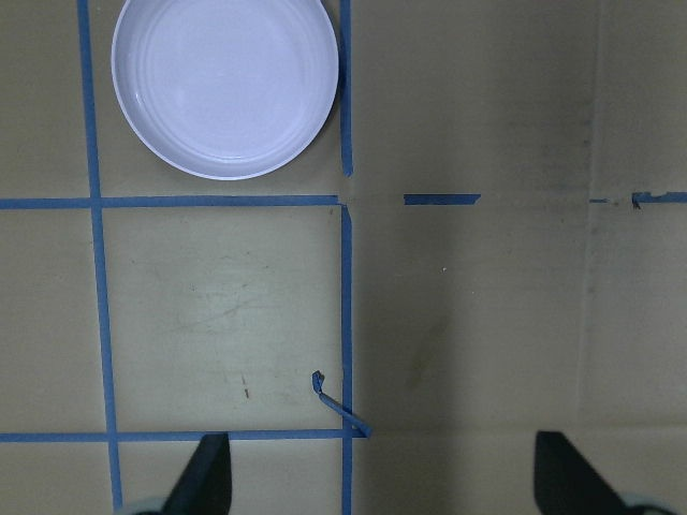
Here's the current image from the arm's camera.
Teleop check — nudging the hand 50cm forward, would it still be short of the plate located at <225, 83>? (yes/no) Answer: no
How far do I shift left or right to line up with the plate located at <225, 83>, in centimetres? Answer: 12.4 to the left
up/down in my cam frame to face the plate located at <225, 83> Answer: up
